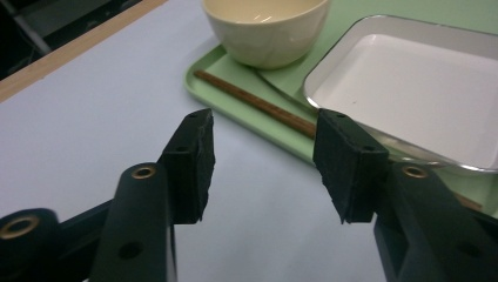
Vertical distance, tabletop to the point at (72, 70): 0.0 inches
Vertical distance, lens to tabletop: 6.6 inches
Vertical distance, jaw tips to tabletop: 3.4 inches
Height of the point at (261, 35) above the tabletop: 2.3 inches
